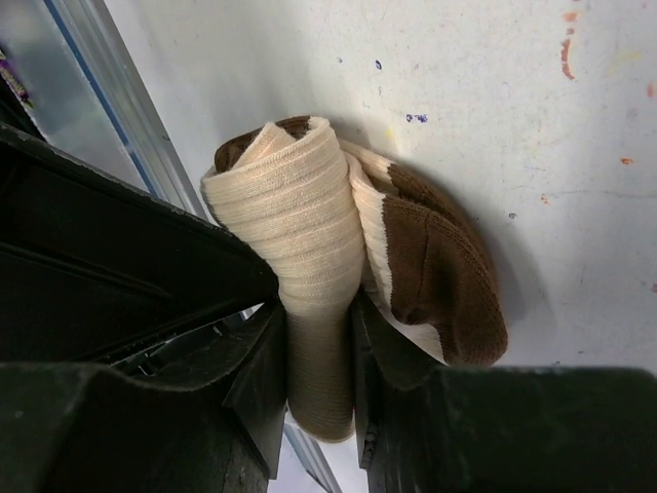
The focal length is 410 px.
[INFO] pixel (389, 31) camera range: 0.09 metres
[INFO] pixel (641, 160) distance from pixel (197, 465): 0.09 metres
[INFO] range to pixel (129, 118): 0.26 metres
[INFO] pixel (63, 348)/pixel (197, 465) farther from lens: pixel (63, 348)
[INFO] 3D dist pixel (63, 348) to pixel (74, 210): 0.04 metres
